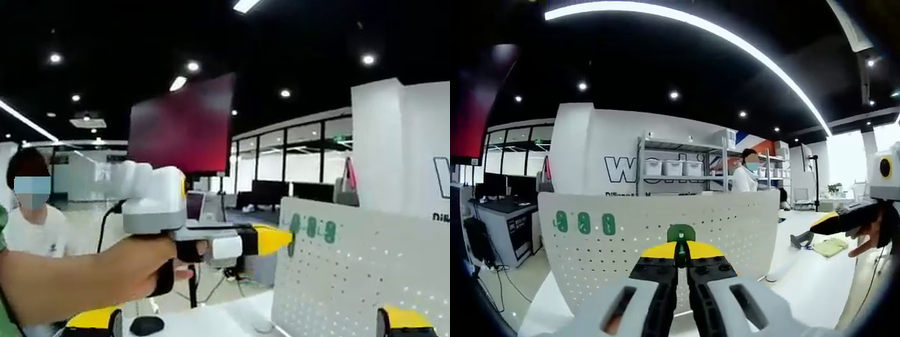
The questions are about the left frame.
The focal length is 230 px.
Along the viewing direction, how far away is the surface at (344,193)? ~2.475 meters
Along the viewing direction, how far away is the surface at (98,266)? ~0.194 meters
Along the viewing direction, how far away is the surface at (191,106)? ~0.802 meters
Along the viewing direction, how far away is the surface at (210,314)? ~0.578 meters
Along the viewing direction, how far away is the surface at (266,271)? ~2.272 meters
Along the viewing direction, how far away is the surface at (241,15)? ~2.140 meters
